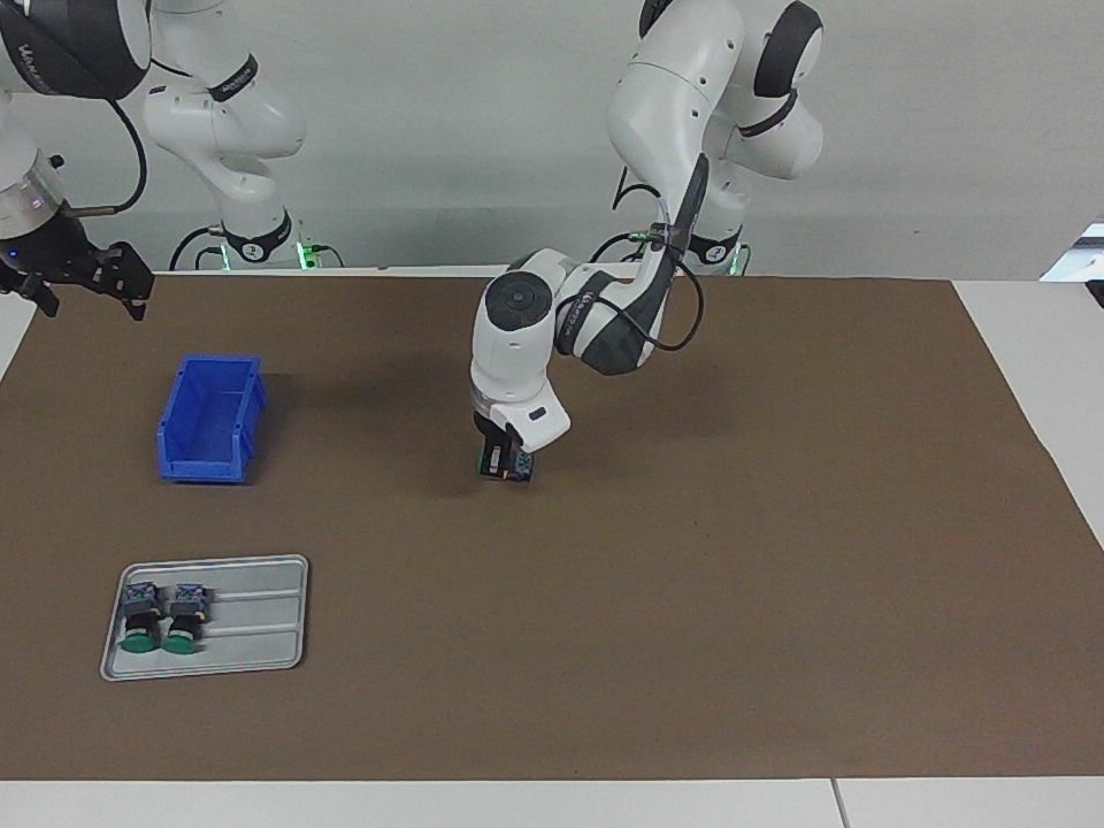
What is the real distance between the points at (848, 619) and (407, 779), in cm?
57.6
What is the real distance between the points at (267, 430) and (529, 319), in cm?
51.2
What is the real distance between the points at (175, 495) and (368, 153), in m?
1.082
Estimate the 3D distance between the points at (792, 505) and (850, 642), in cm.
19.2
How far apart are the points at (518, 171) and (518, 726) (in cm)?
139.0
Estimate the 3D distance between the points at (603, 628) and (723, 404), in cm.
41.2
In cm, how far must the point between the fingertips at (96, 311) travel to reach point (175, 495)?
32.2
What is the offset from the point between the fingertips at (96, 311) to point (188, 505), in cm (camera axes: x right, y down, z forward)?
0.5, 23.5, 22.4
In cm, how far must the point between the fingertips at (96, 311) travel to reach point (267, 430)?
33.8
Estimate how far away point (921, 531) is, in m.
0.973
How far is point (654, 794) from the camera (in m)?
0.776
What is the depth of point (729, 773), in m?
0.789
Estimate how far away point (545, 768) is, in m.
0.788
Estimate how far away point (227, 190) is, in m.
1.181
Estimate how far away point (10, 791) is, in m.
0.769
